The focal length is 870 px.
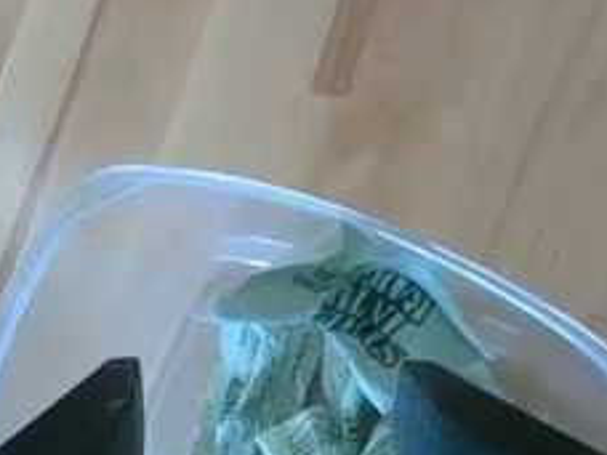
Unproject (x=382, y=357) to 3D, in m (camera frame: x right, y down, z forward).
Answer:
(0.015, 0.027, 0.178)

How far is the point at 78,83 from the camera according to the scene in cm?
27.5

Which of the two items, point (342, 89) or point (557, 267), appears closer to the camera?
point (557, 267)

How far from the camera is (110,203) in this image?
0.825 ft

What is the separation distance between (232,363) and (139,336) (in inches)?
1.47

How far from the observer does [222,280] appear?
8.81 inches

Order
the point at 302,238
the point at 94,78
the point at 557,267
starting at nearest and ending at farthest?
the point at 557,267, the point at 302,238, the point at 94,78

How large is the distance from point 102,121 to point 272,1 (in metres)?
0.064

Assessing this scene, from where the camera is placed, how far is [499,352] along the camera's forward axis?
18.6 centimetres

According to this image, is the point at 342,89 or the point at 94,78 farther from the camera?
the point at 94,78

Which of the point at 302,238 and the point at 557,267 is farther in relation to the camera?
the point at 302,238

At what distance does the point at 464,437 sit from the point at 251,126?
0.160 meters

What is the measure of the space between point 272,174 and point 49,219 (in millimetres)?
80

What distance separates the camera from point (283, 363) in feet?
0.647

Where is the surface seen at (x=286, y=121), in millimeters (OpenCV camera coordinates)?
(-5, -28, 231)

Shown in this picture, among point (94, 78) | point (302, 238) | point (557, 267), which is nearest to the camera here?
point (557, 267)

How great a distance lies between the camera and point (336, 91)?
0.226m

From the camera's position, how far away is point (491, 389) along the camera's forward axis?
0.593 feet

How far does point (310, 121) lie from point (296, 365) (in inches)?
2.61

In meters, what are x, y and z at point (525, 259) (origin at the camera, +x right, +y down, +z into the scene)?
(0.046, 0.007, 0.190)

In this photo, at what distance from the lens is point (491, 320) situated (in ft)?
0.617

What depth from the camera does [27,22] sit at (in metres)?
0.298

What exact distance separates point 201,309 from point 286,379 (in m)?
0.038
